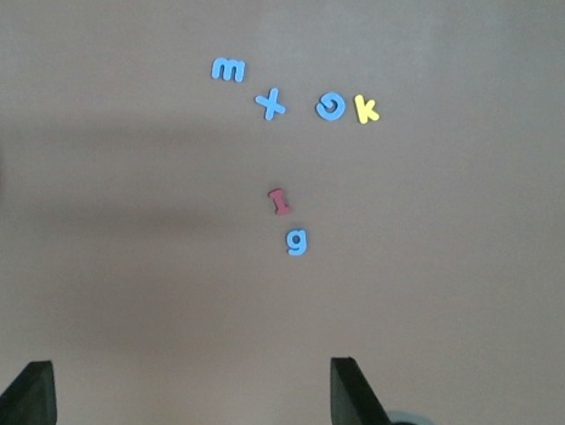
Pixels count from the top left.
### Ignoring left-right and up-down, how far ahead of the fingers along the approach axis is the blue X-shaped letter at <272, 105>?
A. 11.4in B. 16.0in
B

### Work out how far the small blue letter at <331, 107> is from the camera's viewpoint.
A. 44.7in B. 21.7in
B

### lateral offset of the small blue letter at <331, 107> from the gripper fingers?
A. left by 5.5in B. right by 5.5in
B

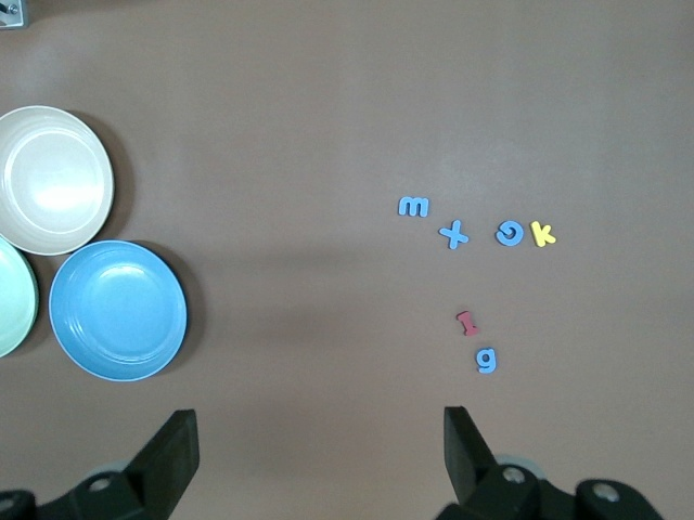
### Ignoring left-right and up-down, how far ahead of the fingers along the approach axis is the blue letter at <415, 206>?
A. 122.6in B. 15.4in C. 30.8in D. 61.4in
B

### lateral offset of the blue letter at <415, 206> from the gripper fingers?
A. right by 4.0in B. left by 4.0in
A

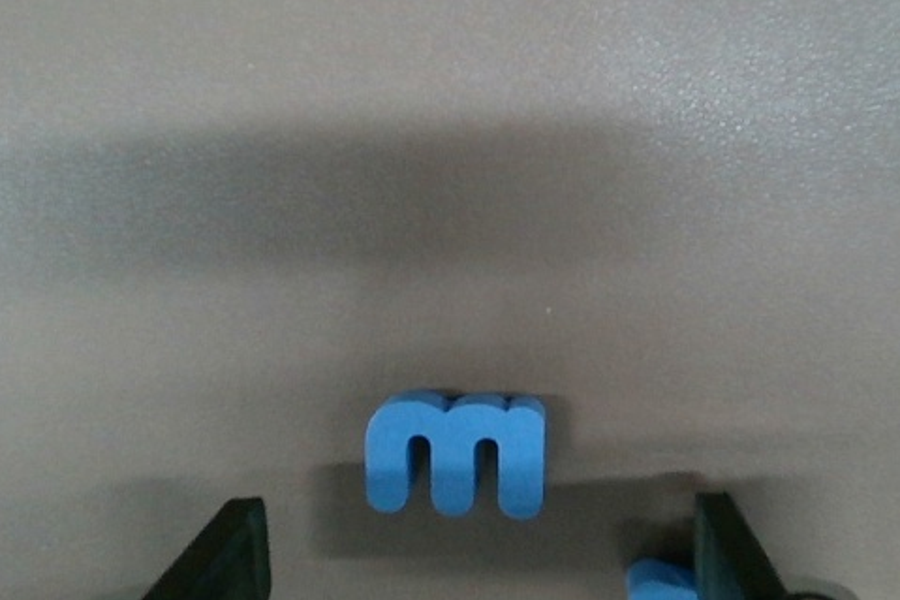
### lateral offset of the blue letter at <448, 426> from the gripper fingers, in inches?
Left by 0.2in.

